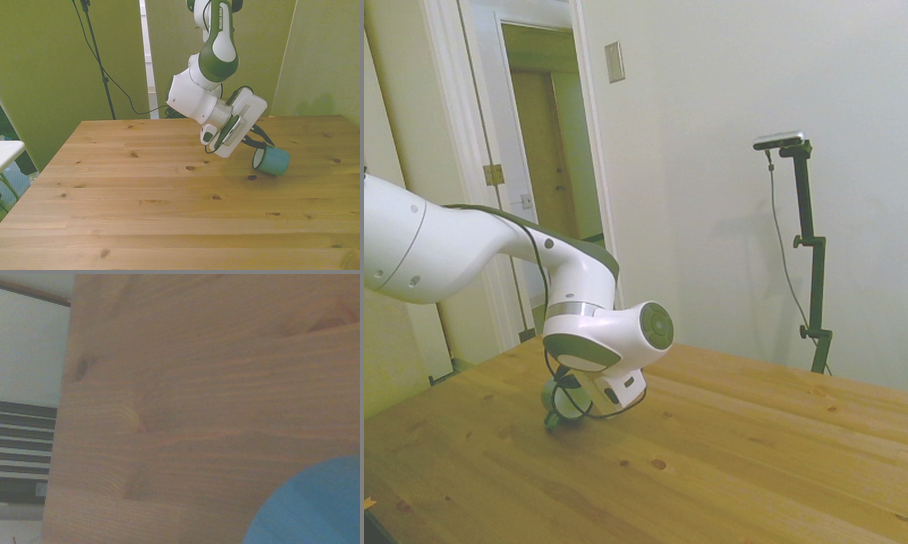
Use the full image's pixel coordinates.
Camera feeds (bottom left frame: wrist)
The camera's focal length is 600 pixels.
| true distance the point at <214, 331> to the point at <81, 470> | 18.7cm |
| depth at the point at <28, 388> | 204.3cm |
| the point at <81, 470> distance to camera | 47.9cm |
